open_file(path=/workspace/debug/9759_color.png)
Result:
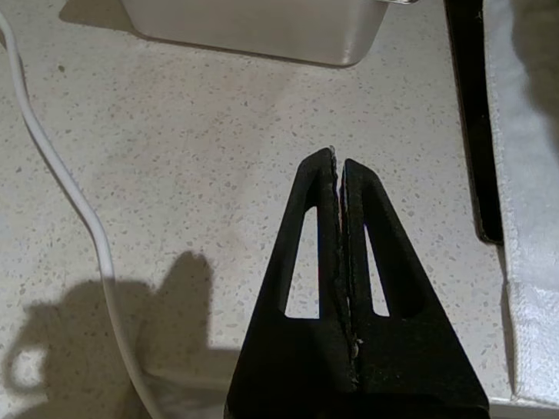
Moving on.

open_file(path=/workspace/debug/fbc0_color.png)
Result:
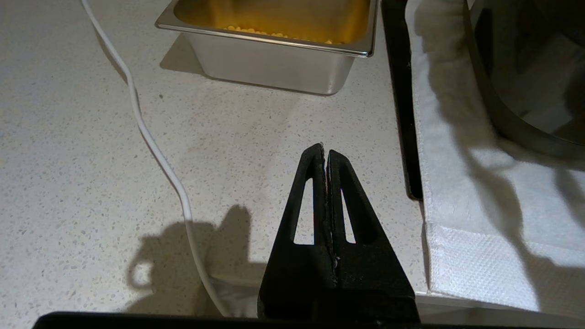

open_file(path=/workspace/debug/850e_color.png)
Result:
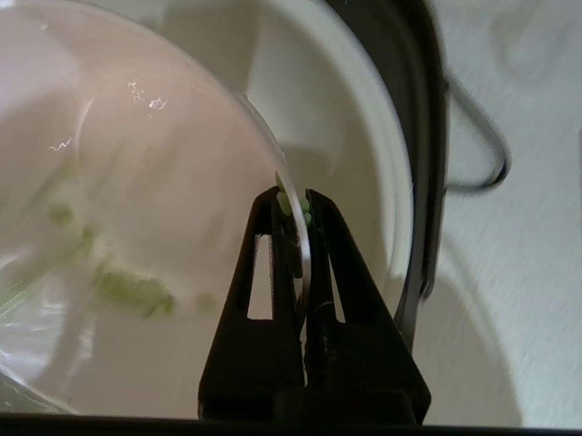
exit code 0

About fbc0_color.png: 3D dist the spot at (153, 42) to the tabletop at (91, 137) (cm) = 18.8
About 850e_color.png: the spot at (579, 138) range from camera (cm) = 39.3
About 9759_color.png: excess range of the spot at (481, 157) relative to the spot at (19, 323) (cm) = 7.9
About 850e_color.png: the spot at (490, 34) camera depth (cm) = 38.1
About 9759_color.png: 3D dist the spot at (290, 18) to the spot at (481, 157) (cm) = 17.4
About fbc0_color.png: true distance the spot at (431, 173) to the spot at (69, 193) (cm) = 40.0
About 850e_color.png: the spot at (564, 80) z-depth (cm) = 40.0
